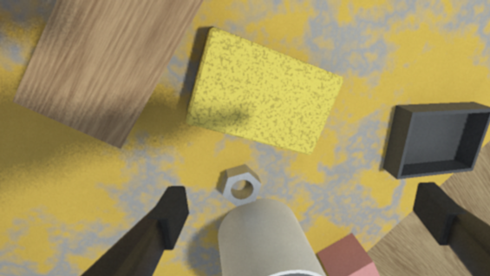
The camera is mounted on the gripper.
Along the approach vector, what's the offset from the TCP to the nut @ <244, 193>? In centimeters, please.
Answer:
15.1 centimeters
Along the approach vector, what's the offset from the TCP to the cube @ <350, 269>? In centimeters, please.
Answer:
14.5 centimeters
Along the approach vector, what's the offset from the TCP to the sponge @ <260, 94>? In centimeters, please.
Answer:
13.2 centimeters
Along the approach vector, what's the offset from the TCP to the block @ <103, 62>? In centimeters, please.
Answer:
8.8 centimeters
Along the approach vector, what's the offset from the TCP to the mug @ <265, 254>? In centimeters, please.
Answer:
8.6 centimeters
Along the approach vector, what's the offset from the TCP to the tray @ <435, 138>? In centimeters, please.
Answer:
20.6 centimeters
